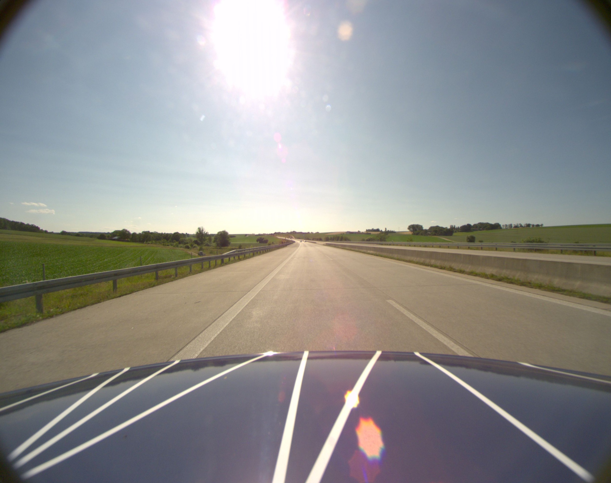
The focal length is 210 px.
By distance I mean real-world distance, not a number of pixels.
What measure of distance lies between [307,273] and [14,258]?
107 metres

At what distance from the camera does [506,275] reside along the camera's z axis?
7.25m

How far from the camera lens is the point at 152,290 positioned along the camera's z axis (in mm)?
7990

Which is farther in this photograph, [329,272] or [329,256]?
[329,256]

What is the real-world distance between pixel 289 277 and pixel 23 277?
182 ft

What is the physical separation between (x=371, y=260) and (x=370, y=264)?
119 inches

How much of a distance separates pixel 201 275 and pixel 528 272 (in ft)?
43.6

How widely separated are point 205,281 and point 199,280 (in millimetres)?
655

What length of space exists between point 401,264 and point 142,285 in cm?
1390

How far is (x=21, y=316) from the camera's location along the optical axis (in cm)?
542

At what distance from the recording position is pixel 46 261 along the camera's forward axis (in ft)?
213

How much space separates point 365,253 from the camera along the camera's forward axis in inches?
931

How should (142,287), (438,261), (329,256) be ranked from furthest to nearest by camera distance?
(329,256), (438,261), (142,287)

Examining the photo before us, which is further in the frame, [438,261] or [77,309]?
[438,261]

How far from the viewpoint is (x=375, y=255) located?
20.1 metres

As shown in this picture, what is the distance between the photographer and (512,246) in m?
21.9

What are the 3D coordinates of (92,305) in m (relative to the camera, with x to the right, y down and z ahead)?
(-5.94, 1.70, 5.95)

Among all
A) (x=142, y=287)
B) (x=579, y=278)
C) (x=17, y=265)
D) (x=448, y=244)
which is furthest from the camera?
(x=17, y=265)

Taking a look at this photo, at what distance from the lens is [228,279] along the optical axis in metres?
9.85

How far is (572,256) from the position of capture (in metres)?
16.5

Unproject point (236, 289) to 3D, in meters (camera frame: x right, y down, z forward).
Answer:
(-2.54, 1.63, 7.77)

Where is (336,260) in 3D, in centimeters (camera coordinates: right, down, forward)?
(236, 133, 1710)
